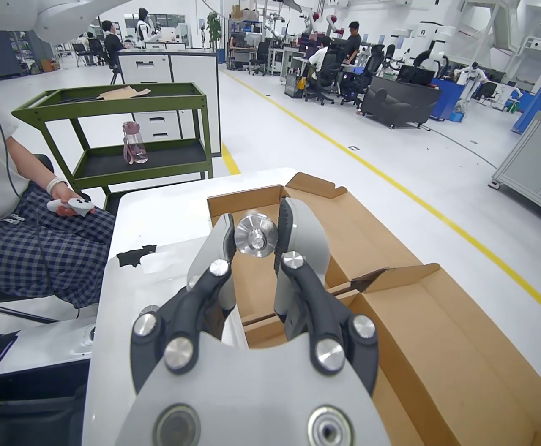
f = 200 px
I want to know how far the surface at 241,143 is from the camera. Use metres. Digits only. 2.300
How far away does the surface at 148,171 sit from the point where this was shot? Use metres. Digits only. 0.980
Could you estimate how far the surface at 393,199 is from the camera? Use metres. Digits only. 1.698
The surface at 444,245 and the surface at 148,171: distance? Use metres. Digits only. 1.923
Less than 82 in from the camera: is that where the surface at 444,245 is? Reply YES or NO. YES
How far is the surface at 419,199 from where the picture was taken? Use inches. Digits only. 68.6
